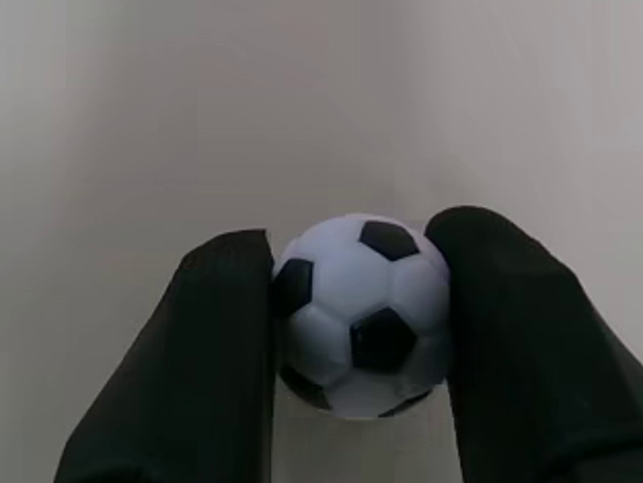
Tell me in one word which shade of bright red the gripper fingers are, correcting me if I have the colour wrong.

Black

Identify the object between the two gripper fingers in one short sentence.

It is a small toy soccer ball.

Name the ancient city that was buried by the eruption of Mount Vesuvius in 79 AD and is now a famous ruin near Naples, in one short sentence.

The city was Pompeii.

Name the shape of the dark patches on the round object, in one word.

Pentagons

From the camera's point of view, is point [366, 266] more than 6 inches away?

nope

